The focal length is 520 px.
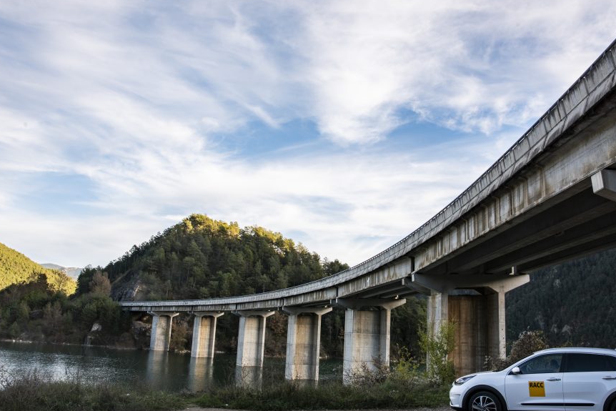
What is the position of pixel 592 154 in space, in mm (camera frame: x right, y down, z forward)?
(6721, -1213, 12113)

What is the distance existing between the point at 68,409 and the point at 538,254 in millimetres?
19487

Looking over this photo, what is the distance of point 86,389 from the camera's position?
1455 centimetres

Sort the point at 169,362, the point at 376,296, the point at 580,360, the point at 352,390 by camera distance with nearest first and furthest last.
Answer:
the point at 580,360, the point at 352,390, the point at 376,296, the point at 169,362

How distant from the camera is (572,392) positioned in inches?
431

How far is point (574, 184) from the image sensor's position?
41.8ft

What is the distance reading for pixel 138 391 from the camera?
52.4 ft

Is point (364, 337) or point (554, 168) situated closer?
point (554, 168)

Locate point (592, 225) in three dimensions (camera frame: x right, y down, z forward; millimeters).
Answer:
(10095, 710, 18216)

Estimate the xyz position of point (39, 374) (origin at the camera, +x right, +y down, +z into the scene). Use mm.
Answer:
(-8365, 5262, 16543)

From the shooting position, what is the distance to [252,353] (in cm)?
7821

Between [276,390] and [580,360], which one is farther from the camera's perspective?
[276,390]

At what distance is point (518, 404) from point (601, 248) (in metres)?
12.9

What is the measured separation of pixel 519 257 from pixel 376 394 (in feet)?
39.9

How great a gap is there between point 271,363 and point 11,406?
29.2 ft

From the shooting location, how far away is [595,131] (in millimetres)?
12067

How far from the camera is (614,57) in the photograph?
34.2 feet

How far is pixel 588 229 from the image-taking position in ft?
60.9

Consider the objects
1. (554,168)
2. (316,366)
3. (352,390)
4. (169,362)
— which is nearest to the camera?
(554,168)

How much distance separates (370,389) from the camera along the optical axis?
17.4 meters

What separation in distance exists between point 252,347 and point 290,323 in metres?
19.4

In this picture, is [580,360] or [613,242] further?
[613,242]

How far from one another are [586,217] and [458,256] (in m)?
11.0
